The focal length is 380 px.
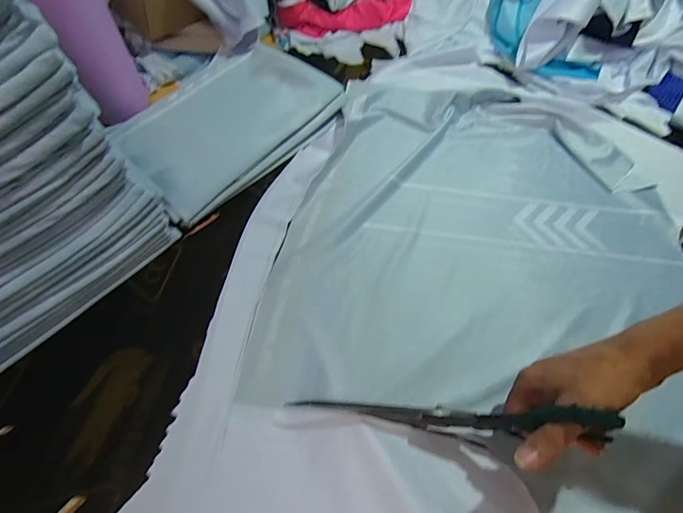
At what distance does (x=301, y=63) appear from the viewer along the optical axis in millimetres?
591

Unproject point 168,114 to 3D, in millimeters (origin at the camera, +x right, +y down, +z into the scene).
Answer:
(-248, -203, 544)

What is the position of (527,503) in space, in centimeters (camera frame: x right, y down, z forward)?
(17.5, 23.2, 35.8)

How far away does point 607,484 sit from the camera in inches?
14.32

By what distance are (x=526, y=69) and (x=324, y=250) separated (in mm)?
517

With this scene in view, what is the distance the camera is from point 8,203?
29.8cm

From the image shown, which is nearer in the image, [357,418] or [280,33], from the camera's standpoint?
[357,418]

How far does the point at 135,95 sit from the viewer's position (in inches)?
21.14

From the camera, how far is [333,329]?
1.430ft

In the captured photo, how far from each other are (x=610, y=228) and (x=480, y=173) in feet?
0.627

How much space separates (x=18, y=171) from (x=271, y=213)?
0.274 metres

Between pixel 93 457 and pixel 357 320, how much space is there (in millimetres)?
292

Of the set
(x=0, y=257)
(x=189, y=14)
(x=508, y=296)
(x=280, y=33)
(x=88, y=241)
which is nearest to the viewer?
(x=0, y=257)

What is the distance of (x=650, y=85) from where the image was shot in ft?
2.180

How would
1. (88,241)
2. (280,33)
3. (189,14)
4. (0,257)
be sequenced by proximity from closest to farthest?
(0,257)
(88,241)
(189,14)
(280,33)

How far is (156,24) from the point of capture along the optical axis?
54.4 centimetres

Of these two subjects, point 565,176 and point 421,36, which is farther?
point 421,36

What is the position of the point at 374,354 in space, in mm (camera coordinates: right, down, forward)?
(37, 109, 423)

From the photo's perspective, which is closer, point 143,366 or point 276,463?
point 276,463

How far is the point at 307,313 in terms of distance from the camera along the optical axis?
44.4 cm

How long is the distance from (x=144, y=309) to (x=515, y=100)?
0.635 meters

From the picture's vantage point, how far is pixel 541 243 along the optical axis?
20.26 inches

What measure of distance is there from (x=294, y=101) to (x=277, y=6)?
0.789ft
